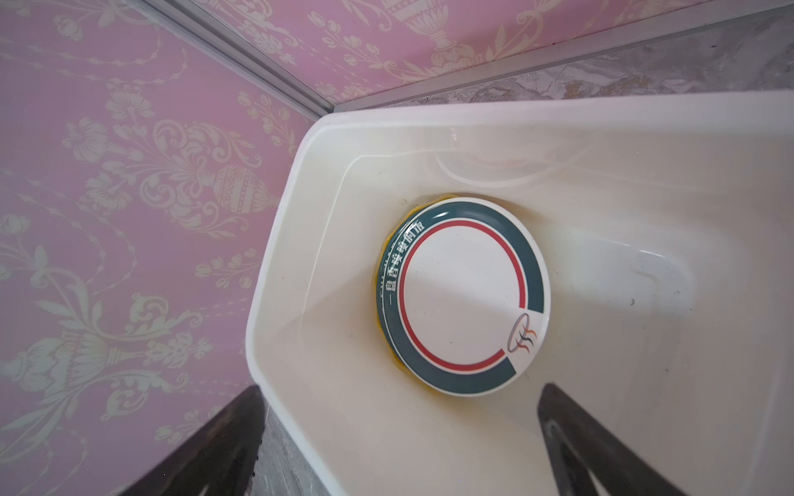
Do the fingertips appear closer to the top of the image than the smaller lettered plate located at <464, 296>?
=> no
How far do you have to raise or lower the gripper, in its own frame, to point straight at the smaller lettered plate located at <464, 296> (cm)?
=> down: 9.1 cm
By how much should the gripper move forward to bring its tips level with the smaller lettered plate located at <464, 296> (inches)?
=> 6.8 in
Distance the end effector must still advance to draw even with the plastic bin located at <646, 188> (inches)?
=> 3.1 in
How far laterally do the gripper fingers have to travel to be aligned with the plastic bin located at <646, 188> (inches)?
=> right: 5.2 in
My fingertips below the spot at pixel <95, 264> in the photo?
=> yes
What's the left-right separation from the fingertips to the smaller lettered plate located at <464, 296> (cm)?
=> right: 7.1 cm
